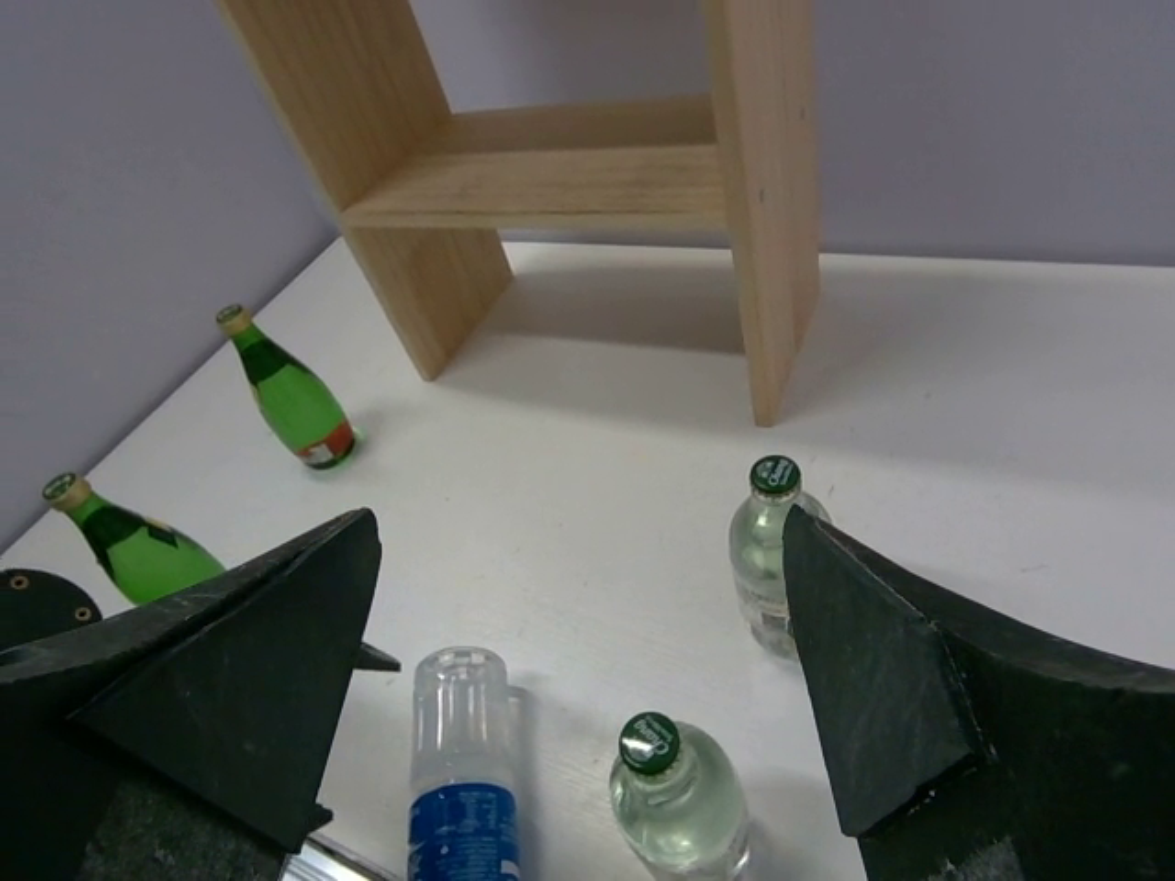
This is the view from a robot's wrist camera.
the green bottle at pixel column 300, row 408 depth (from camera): 70.1 centimeters
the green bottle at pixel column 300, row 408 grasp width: 5.8 centimeters
